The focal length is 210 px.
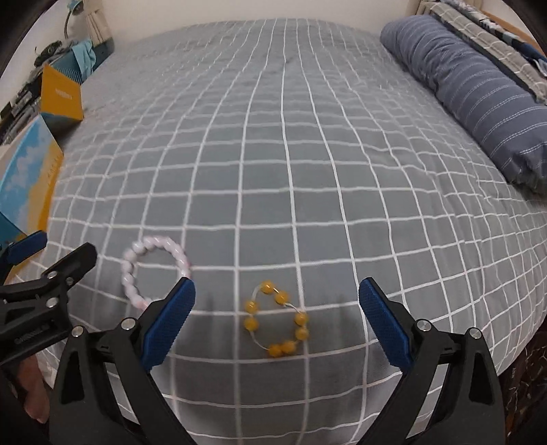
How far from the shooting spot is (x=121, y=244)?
0.166m

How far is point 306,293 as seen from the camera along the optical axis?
0.155 metres

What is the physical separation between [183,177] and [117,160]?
0.131 metres

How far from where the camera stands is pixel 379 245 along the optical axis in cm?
18.0

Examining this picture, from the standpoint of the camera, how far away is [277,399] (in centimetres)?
11.0

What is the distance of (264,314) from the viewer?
14.4cm

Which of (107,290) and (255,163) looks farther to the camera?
(255,163)

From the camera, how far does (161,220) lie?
18.0 cm

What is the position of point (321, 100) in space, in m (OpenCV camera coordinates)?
(0.072, -0.204, 0.305)

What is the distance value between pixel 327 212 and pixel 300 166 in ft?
0.195

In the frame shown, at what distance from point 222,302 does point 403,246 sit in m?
0.172

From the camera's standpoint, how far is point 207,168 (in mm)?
210

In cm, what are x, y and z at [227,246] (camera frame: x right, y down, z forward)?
(-4.3, 1.9, 17.2)

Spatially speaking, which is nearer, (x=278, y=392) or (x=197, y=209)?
(x=278, y=392)

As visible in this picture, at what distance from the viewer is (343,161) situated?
0.738 feet

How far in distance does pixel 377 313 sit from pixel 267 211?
130 millimetres

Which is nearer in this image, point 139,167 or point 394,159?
point 139,167
